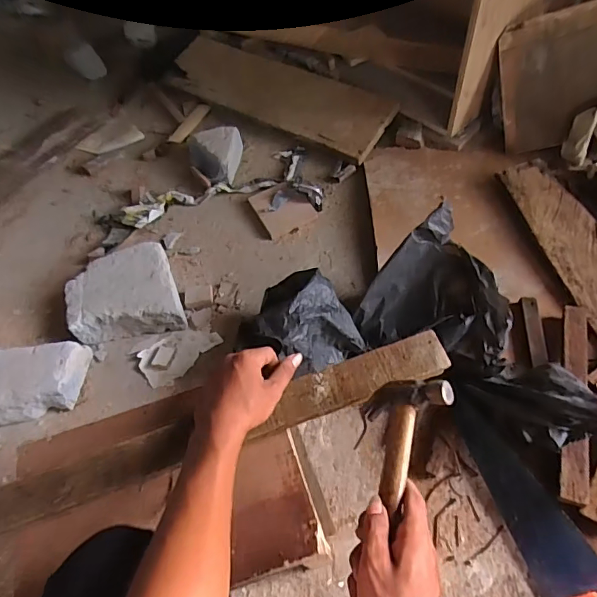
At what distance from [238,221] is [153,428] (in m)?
0.58

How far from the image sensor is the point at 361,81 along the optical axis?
4.091 feet

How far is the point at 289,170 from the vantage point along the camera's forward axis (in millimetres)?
1082

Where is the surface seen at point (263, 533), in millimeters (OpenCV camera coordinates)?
(-37, 249, 490)

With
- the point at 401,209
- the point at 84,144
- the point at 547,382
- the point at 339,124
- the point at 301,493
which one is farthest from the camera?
the point at 84,144

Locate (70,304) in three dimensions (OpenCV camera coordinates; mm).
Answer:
(-423, 11, 859)

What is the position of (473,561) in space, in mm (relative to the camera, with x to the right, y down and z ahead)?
(244, 366, 646)

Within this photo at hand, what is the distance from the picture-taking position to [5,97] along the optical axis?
1.77m

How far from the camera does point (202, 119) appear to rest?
3.955 feet

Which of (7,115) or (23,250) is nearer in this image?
(23,250)

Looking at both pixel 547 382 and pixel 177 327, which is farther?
pixel 177 327

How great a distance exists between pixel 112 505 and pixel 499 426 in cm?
56.4

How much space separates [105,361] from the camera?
865 millimetres

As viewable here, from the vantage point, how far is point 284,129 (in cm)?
113.9

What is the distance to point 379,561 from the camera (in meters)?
0.37

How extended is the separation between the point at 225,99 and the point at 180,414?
96.3 cm

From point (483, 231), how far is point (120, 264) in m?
0.73

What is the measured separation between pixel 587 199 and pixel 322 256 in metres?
0.56

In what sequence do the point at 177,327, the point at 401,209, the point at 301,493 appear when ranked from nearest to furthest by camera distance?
the point at 301,493, the point at 177,327, the point at 401,209

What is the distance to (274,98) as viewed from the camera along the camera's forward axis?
1.17m

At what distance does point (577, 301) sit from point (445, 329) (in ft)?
0.93

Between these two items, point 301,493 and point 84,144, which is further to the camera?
point 84,144

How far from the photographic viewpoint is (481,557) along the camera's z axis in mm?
648
